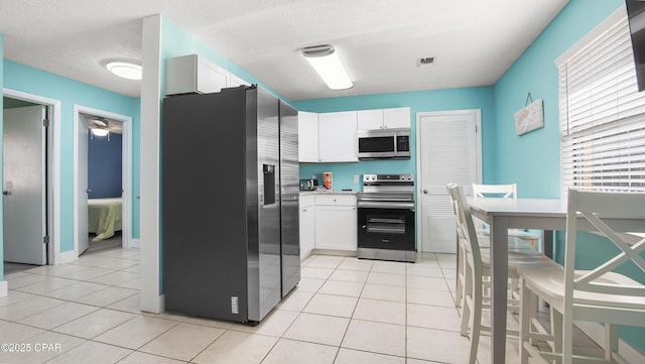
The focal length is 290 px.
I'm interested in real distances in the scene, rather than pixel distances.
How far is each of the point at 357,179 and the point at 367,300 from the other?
95.1 inches

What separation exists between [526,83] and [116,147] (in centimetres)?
873

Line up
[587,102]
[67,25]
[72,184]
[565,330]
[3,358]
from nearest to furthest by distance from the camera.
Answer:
[565,330] < [3,358] < [587,102] < [67,25] < [72,184]

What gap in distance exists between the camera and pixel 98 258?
410 centimetres

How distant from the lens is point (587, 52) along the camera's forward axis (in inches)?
81.8

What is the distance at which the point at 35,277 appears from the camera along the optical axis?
3244 mm

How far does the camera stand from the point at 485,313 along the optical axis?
2.39 metres

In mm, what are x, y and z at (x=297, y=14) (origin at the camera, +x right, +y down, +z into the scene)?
(-211, -1431, 2441)

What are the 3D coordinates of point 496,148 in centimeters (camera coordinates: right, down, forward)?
(252, -48, 414)

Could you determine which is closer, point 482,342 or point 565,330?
point 565,330

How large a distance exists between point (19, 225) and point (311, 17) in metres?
4.76

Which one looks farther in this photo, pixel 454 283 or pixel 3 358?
pixel 454 283

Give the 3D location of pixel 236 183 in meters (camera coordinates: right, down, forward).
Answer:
(-0.64, 0.01, 2.13)

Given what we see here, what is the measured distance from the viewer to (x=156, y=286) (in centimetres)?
232

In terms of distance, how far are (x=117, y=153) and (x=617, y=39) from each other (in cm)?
913

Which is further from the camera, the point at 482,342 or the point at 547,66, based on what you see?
the point at 547,66

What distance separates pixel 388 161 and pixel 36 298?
14.4ft

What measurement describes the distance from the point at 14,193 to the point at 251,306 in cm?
424

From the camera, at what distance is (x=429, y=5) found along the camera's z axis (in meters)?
2.33

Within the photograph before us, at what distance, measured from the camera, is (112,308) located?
2.44 metres

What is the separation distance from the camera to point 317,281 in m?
3.11

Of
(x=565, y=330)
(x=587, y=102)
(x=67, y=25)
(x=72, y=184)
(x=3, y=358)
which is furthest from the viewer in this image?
(x=72, y=184)

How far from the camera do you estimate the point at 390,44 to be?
301 centimetres
